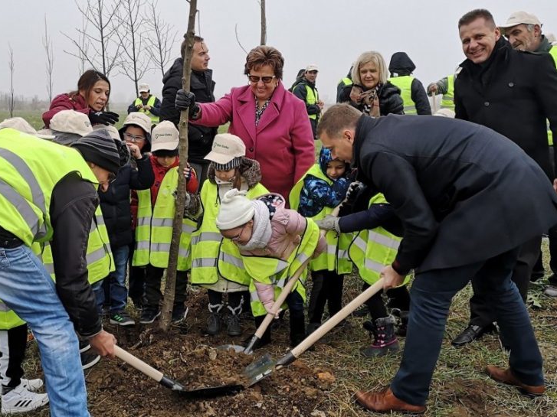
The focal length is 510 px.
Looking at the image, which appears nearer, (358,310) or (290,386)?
(290,386)

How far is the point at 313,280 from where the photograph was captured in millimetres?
3751

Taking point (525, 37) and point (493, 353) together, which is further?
point (525, 37)

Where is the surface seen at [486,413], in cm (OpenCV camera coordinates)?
(113, 111, 276)

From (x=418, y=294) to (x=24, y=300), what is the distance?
1.81m

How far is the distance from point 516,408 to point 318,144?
16.5 m

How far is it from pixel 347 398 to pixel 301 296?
868mm

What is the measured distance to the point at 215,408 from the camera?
8.93 feet

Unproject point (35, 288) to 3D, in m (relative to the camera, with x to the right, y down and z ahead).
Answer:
(-0.96, 0.32, 2.01)

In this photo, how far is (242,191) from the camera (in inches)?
130

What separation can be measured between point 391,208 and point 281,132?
114 centimetres

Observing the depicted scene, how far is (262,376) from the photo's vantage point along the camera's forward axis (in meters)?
2.93

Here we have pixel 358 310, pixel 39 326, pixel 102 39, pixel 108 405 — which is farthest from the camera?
pixel 102 39

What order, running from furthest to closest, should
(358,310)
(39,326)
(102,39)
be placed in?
1. (102,39)
2. (358,310)
3. (39,326)

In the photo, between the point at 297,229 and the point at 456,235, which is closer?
the point at 456,235

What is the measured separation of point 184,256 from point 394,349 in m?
1.70

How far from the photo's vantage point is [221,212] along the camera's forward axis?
317cm

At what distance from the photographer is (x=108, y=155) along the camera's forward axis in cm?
239

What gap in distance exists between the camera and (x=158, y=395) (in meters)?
2.90

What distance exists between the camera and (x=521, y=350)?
2.79 meters

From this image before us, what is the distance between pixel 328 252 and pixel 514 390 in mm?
1405

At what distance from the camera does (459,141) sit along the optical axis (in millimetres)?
2449

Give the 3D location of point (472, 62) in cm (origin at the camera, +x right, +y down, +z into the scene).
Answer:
(134, -101, 350)
